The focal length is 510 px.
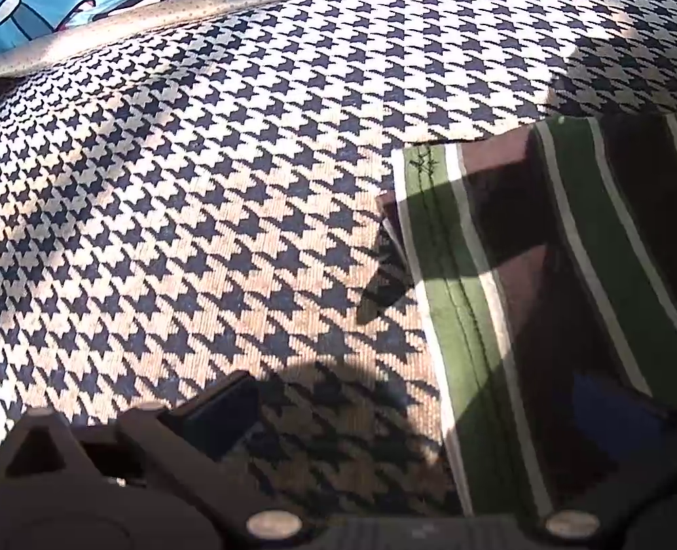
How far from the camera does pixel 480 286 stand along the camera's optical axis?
18.7cm

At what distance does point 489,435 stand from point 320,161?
6.51 inches

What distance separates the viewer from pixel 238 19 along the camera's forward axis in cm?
36.4

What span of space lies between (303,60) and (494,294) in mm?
214

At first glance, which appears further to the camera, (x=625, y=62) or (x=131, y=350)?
(x=625, y=62)

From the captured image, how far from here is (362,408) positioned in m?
0.185

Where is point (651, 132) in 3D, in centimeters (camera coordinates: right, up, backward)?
(15.5, 7.2, -21.1)

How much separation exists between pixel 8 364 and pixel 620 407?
0.283 m

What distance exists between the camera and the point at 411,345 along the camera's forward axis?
0.640 ft

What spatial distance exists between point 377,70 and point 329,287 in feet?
0.494

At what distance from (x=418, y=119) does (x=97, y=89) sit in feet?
0.908

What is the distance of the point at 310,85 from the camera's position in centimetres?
29.7

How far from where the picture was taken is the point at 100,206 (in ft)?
0.939

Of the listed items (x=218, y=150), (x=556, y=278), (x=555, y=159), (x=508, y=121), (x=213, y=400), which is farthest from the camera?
(x=218, y=150)

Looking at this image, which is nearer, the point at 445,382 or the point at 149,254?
the point at 445,382

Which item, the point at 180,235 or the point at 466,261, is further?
the point at 180,235

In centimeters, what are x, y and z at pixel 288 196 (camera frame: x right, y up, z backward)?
(-2.6, 3.9, -25.4)

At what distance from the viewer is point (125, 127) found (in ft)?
1.058

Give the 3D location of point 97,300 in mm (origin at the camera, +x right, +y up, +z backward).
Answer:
(-128, -14, -246)

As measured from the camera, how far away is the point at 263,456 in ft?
0.598

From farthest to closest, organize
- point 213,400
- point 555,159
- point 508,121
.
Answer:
point 508,121, point 555,159, point 213,400

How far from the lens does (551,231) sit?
19.7cm

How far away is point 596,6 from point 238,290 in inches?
11.94
